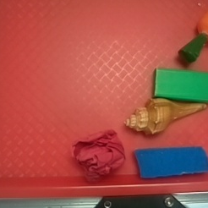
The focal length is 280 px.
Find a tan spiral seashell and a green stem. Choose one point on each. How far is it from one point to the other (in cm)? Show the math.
Tan spiral seashell: at (161, 118), depth ≈ 26.8 cm
Green stem: at (193, 48), depth ≈ 27.0 cm
Gap across the image ≈ 7.6 cm
Depth gap = 27.0 - 26.8 = 0.2 cm
Straight-line distance = √(gap across the image² + depth gap²) = √(7.6² + 0.2²) = 7.6 cm
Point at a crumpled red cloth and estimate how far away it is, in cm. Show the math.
Position in the image: (99, 153)
Opposite edges: (78, 165), (122, 144)
Apparent span = √((122 - 78)² + (165 - 144)²) = 49 px
Actual span ≈ 4.6 cm
Depth = focal length · actual span / apparent span = 280 · 4.6 / 49 = 26.3 cm
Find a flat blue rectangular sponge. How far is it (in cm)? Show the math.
Position in the image: (172, 162)
Opposite edges: (171, 147), (173, 176)
Apparent span = √((173 - 171)² + (176 - 147)²) = 29 px
Actual span ≈ 2.9 cm
Depth = focal length · actual span / apparent span = 280 · 2.9 / 29 = 28.0 cm
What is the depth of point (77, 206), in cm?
28.1
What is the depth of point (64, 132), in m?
0.28
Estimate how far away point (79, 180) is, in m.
0.28
